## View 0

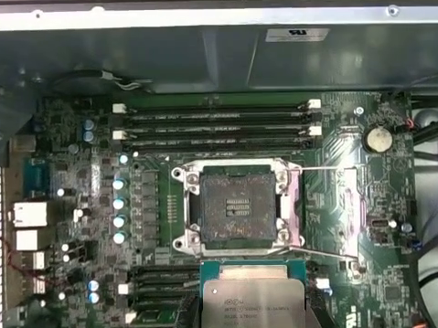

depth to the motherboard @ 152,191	28.6 centimeters.
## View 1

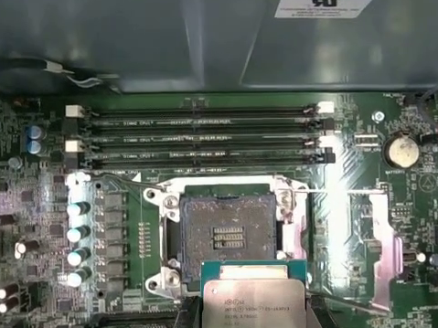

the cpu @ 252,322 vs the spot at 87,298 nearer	The cpu @ 252,322.
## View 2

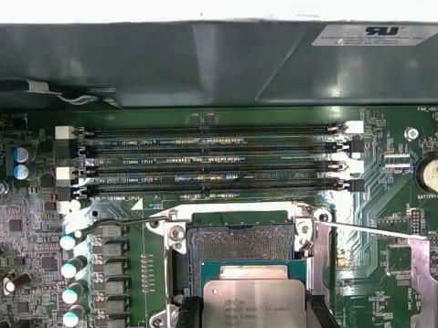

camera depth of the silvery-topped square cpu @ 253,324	15.1 centimeters.
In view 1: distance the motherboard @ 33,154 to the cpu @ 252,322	16.6 centimeters.
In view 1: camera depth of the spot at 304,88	22.7 centimeters.
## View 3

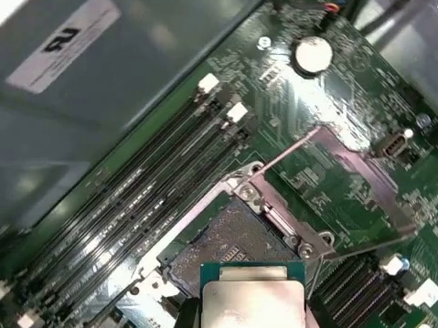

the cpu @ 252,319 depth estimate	14.9 centimeters.
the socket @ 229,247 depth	19.9 centimeters.
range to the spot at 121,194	19.7 centimeters.
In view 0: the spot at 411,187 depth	28.7 centimeters.
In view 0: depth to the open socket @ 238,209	28.6 centimeters.
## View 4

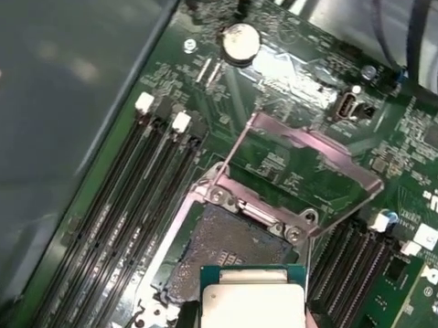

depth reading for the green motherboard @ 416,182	20.4 centimeters.
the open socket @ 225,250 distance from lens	19.7 centimeters.
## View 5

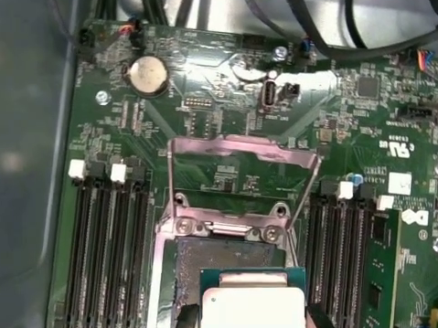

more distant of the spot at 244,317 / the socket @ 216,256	The socket @ 216,256.
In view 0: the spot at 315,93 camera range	29.0 centimeters.
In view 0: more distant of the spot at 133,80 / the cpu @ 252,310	The spot at 133,80.
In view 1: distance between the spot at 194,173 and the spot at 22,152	10.7 centimeters.
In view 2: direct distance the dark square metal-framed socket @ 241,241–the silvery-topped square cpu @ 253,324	5.5 centimeters.
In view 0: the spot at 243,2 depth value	14.1 centimeters.
